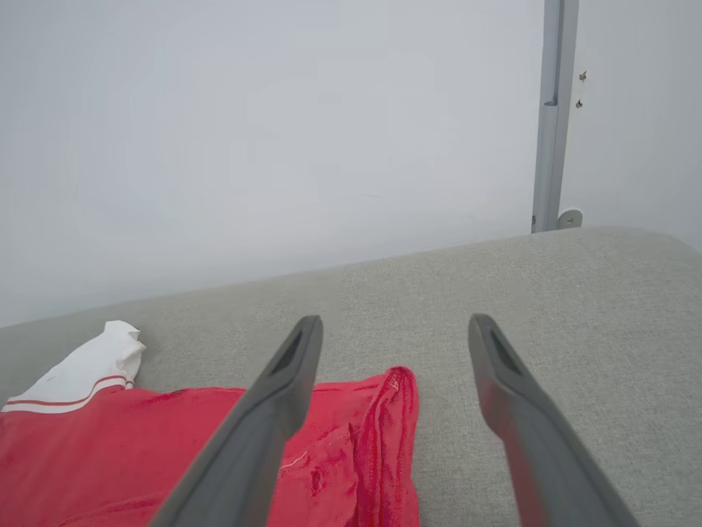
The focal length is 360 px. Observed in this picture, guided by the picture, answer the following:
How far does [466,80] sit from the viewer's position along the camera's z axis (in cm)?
49.3

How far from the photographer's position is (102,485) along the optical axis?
10.85 inches

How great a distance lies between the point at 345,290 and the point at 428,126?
0.925 feet

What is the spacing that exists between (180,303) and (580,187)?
67.5 cm

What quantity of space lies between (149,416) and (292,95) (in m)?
0.42

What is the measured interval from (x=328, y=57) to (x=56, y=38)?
1.099ft

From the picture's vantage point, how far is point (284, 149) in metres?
0.55

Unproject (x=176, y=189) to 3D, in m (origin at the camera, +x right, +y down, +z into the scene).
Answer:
(-0.265, -0.111, 0.589)

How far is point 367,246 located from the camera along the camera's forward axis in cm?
63.5

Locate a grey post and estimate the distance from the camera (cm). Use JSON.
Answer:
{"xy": [549, 110], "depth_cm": 54.5}

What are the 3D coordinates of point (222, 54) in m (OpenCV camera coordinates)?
(-0.161, -0.263, 0.490)

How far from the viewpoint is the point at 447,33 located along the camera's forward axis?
0.47 metres

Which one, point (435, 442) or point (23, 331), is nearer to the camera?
point (435, 442)

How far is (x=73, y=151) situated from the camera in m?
0.56

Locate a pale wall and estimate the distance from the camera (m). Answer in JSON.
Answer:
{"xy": [211, 146], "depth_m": 0.552}

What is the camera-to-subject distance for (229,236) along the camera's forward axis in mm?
629

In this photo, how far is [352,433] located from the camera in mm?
243

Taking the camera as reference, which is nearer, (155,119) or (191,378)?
(191,378)

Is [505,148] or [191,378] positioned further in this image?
[505,148]
